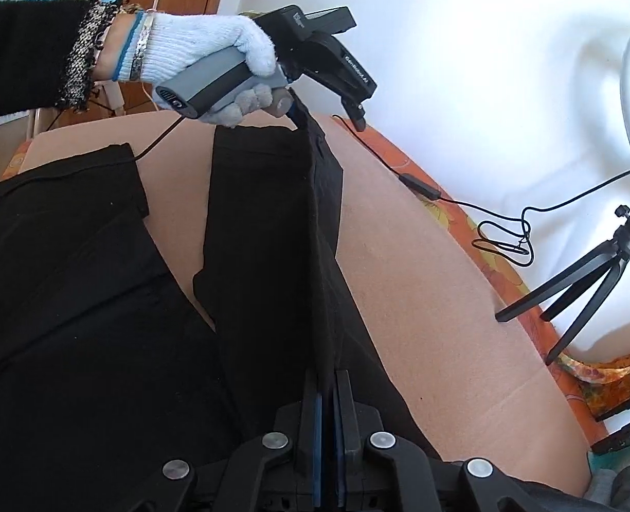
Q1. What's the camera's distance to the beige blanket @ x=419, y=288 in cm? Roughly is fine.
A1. Around 29 centimetres

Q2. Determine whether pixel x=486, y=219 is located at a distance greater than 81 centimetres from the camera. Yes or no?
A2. No

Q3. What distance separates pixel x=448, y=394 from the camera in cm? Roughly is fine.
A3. Around 22 centimetres

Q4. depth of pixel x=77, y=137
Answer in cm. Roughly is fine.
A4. Around 31 centimetres

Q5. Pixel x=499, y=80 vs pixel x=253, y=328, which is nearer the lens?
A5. Pixel x=253, y=328

